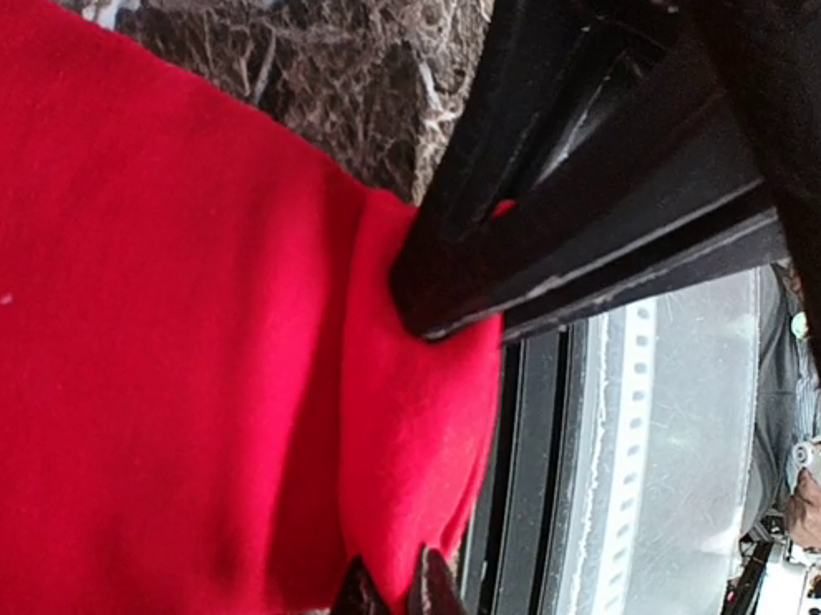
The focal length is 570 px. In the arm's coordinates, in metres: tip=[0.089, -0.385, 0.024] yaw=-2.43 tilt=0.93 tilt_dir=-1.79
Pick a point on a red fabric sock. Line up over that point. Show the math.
Red fabric sock: pixel (156, 401)
Going straight down, the gripper lands at: (356, 554)
Offset right in the image ≈ -0.039 m
Offset up in the image ≈ 0.033 m
Image right, in the arm's axes = (cos(yaw), sin(yaw)) = (cos(-2.43), sin(-2.43)) = (-0.757, -0.653)
Image up, in the arm's axes = (-sin(yaw), cos(yaw)) = (0.653, -0.757)
Move = offset right * image right + offset up * image up = -0.039 * (-0.757, -0.653) + 0.033 * (0.653, -0.757) = (0.051, 0.000) m
New position = tip + move = (0.089, -0.385) + (0.051, 0.000) = (0.140, -0.385) m
Length of the move = sqrt(0.051^2 + 0.000^2) = 0.051 m
Lined up to begin with (within 0.02 m)? 0.051 >= 0.02, so no
